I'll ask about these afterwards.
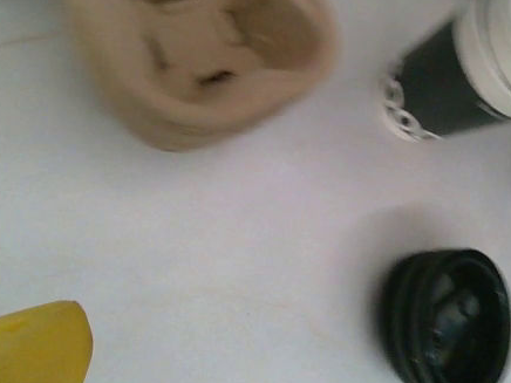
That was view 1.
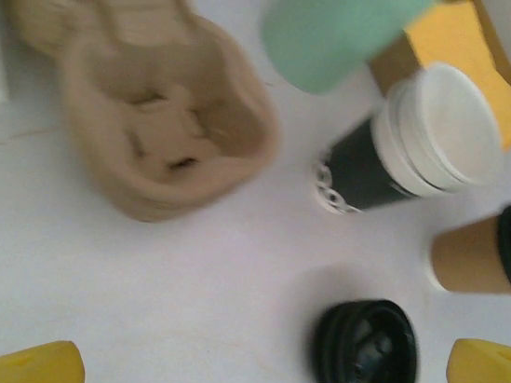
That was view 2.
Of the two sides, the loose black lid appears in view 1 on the right.
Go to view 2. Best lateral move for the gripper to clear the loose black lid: left.
